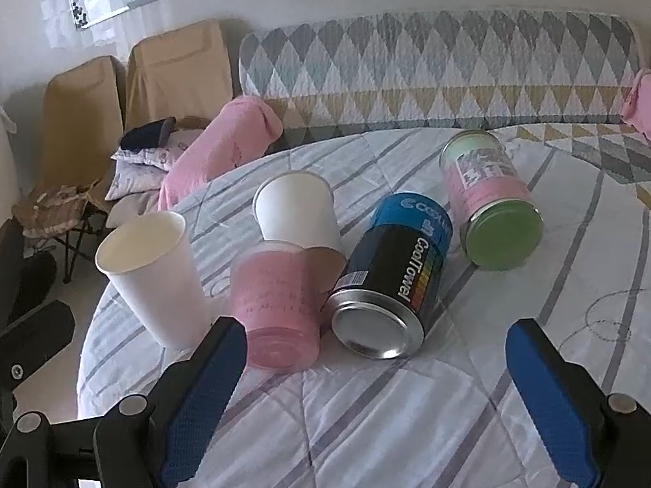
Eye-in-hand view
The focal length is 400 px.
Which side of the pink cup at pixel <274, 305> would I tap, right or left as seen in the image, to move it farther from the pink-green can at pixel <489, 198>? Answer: Right.
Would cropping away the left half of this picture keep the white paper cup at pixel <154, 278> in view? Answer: No.
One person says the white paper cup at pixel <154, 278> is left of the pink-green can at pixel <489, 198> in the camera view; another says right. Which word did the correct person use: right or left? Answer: Left.
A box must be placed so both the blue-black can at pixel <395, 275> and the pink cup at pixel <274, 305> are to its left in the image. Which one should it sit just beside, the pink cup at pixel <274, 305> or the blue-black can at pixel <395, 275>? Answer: The blue-black can.
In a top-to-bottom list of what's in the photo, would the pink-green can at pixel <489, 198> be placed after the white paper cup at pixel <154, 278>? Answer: No.
